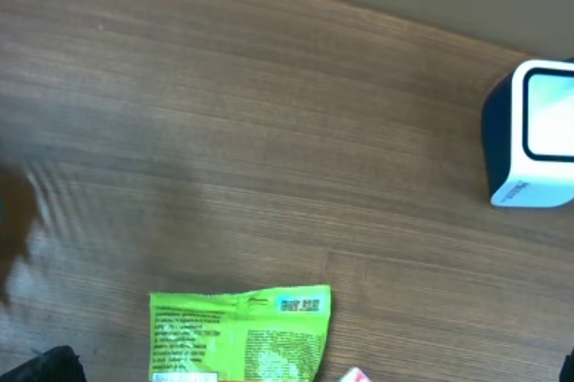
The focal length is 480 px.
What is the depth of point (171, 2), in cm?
48.8
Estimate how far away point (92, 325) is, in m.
0.373
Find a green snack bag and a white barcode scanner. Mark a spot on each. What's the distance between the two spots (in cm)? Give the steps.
Green snack bag: at (238, 342), depth ≈ 36.3 cm
White barcode scanner: at (539, 111), depth ≈ 42.9 cm
Offset in the image plane ≈ 32.0 cm
Depth offset = 42.9 - 36.3 = 6.6 cm
Total distance = √(offset in the image plane² + depth offset²) = √(32.0² + 6.6²) = 32.7 cm
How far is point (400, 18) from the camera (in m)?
0.538
